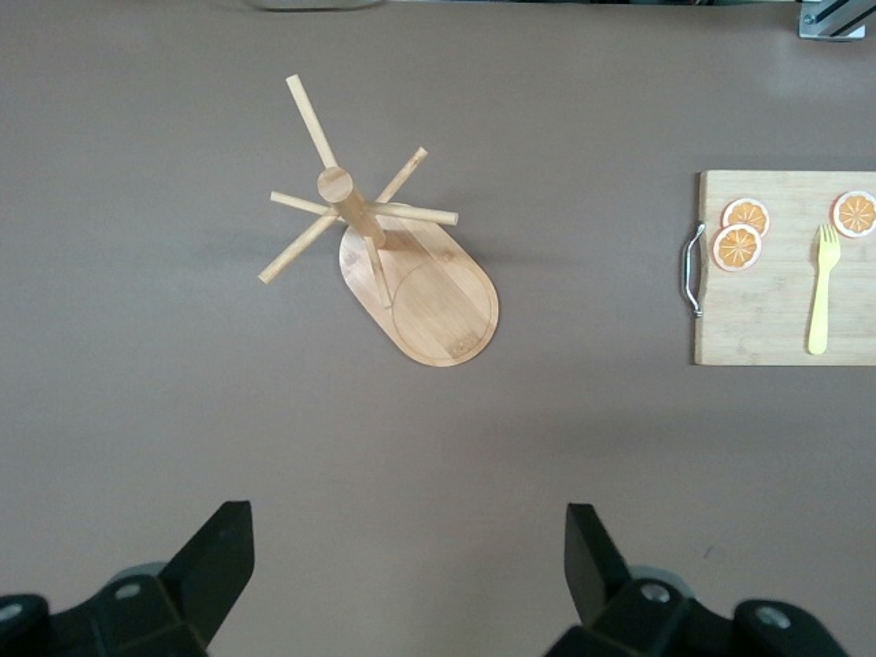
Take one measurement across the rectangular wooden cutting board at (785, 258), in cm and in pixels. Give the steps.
True span ≈ 23.6 cm
Endpoints: (785, 171), (785, 364)
Span in pixels = 364 − 171 = 193 px
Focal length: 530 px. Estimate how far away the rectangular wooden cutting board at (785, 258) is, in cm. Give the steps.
Distance from the camera = focal length × true span ÷ span in pixels = 530 × 23.6 ÷ 193 = 64.8 cm
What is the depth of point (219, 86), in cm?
63.3
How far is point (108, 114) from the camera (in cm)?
63.1
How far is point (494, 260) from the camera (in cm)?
65.2
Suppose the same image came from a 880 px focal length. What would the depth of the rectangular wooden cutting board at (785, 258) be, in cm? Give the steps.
Distance from the camera = focal length × true span ÷ span in pixels = 880 × 23.6 ÷ 193 = 107.6 cm
